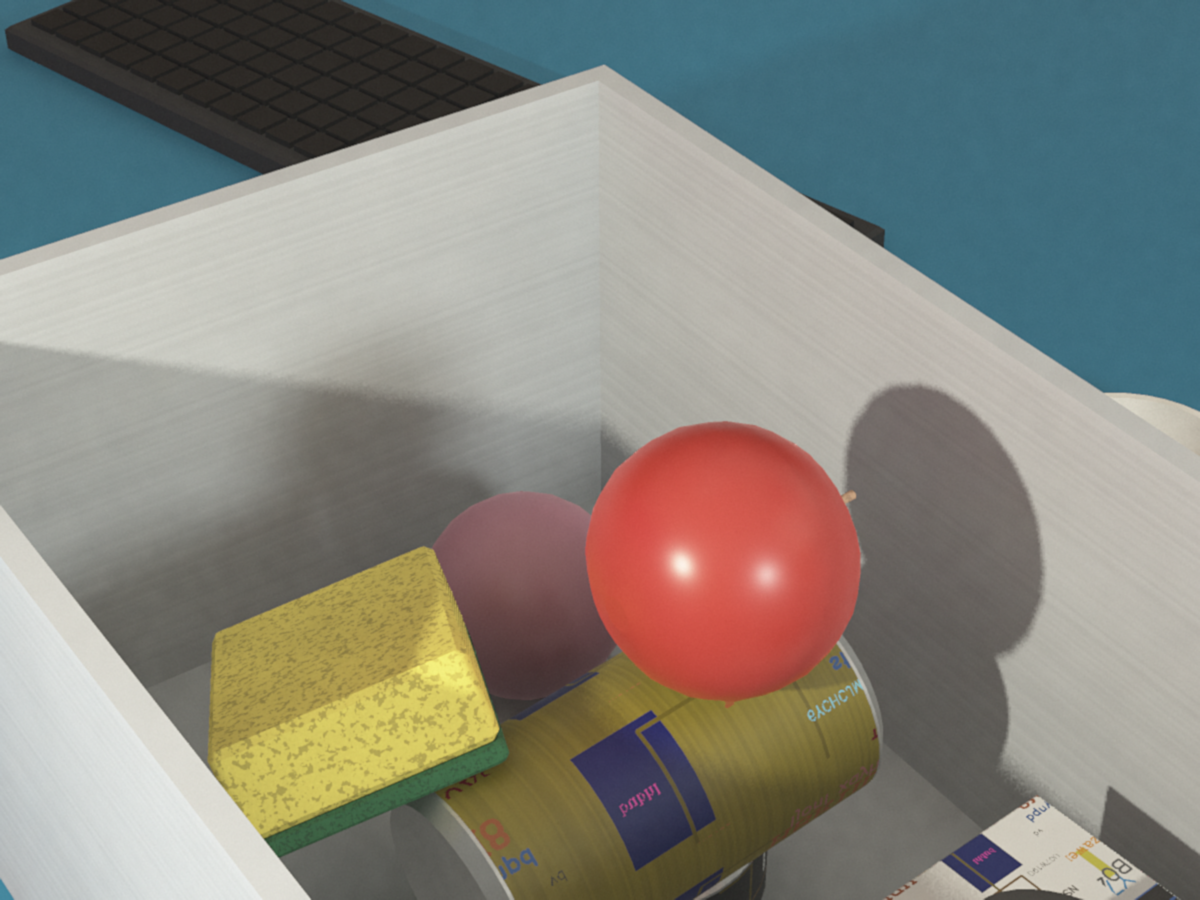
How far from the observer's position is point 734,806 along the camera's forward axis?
591 mm

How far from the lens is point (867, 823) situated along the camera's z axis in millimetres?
699

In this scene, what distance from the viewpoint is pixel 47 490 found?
0.687m

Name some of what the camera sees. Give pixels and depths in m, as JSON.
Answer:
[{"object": "can", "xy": [643, 788], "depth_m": 0.580}, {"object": "sponge", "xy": [349, 703], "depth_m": 0.566}]

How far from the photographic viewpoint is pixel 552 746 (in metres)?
0.584

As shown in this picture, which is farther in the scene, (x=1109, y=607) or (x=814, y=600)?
(x=1109, y=607)

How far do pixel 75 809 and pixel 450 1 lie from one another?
26.86 inches

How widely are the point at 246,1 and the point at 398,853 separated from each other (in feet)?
2.056

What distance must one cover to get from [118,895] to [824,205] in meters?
0.512

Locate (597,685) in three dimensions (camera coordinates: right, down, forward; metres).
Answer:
(-0.001, 0.062, 0.602)

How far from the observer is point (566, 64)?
3.648 ft

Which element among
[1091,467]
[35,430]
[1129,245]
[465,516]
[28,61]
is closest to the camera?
[1091,467]

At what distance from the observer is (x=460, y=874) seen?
573 mm

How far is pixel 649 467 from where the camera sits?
1.843ft

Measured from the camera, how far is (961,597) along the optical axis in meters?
0.663

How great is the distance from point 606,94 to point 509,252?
6.0 centimetres

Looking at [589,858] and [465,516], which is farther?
[465,516]

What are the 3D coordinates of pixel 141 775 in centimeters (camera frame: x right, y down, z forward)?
(-10.0, 7.1, 50.0)
